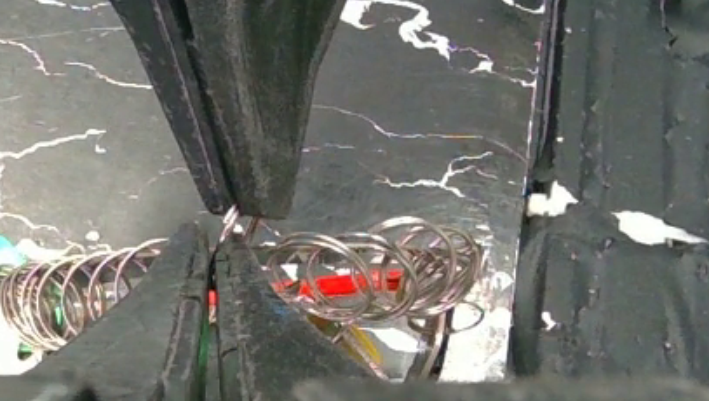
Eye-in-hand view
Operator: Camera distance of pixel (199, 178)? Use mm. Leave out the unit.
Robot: 131
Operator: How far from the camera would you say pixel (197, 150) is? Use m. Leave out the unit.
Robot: 0.125
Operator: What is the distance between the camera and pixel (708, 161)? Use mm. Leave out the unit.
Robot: 304
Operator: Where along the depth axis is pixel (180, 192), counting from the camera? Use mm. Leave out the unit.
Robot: 269
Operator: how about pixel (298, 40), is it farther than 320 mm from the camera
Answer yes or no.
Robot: No
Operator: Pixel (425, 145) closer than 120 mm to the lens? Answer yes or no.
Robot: No
